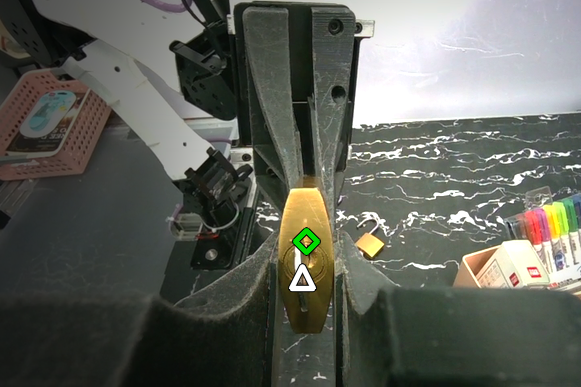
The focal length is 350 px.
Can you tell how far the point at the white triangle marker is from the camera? 3.8in.
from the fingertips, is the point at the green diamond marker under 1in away No.
